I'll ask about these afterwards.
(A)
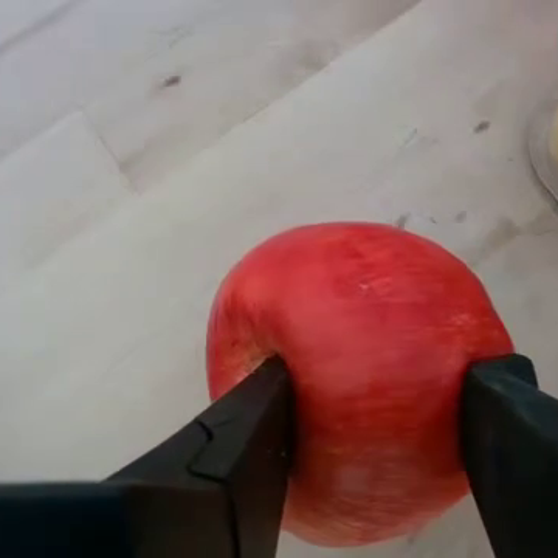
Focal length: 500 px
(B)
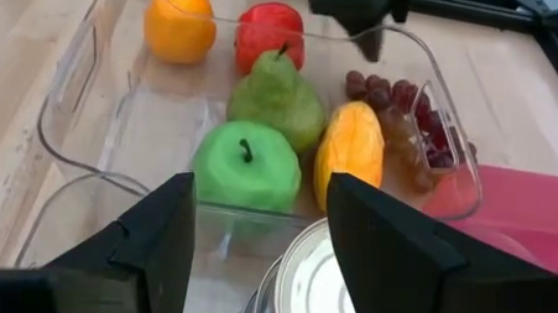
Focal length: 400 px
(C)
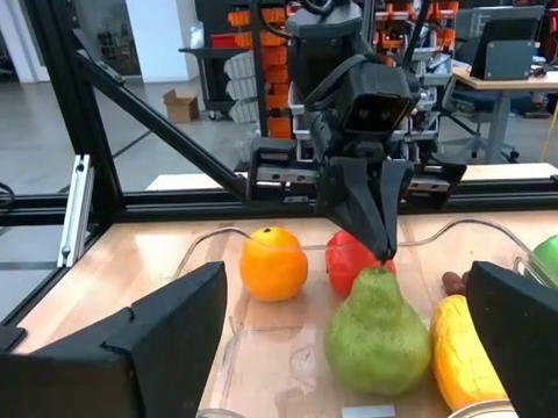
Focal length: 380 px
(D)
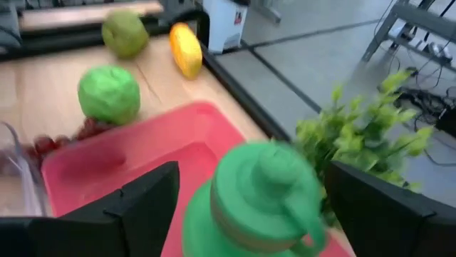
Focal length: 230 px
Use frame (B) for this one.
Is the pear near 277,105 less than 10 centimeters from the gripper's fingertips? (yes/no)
No
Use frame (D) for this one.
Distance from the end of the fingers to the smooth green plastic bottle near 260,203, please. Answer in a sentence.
The smooth green plastic bottle near 260,203 sits 2.3 centimeters from the gripper's fingertips.
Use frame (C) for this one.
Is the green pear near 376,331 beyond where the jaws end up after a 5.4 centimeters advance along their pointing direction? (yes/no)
Yes
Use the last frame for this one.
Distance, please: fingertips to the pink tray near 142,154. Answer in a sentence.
The distance from the fingertips to the pink tray near 142,154 is 20.9 centimeters.
